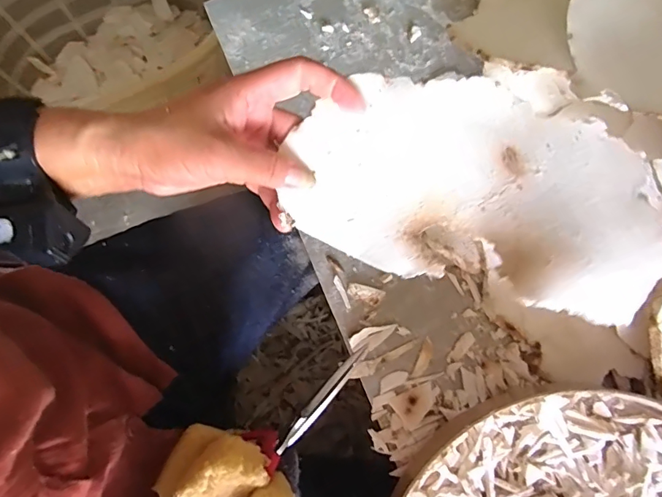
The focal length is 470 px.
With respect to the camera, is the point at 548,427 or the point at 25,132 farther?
the point at 548,427

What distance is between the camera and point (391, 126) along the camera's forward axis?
0.285m

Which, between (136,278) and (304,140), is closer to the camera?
(304,140)

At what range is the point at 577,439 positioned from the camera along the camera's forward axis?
353 mm

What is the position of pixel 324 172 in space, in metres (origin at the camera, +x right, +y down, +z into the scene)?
(-0.004, -0.047, 0.288)

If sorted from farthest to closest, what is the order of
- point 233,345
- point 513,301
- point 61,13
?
point 61,13 > point 233,345 > point 513,301

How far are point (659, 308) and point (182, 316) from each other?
37.6 cm

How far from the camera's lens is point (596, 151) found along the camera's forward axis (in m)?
0.257

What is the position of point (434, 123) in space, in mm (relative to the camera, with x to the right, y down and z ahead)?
(62, -75, 281)

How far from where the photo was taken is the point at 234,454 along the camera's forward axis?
0.291 meters

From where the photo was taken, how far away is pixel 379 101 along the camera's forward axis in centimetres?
28.8

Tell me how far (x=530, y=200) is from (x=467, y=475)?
0.683ft

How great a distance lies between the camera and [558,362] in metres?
0.381

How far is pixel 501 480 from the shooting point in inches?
13.81

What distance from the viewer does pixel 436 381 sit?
1.265 ft

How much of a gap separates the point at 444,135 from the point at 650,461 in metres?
0.287

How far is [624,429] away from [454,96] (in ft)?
0.931

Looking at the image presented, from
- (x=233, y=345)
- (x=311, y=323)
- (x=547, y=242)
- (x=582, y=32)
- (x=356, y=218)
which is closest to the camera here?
(x=547, y=242)

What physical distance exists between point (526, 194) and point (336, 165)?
0.364ft

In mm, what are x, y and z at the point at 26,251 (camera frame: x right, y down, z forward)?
(-172, 2, 260)

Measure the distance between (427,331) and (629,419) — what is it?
0.532ft

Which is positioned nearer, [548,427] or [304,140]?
[304,140]

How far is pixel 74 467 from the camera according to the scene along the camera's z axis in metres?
0.270
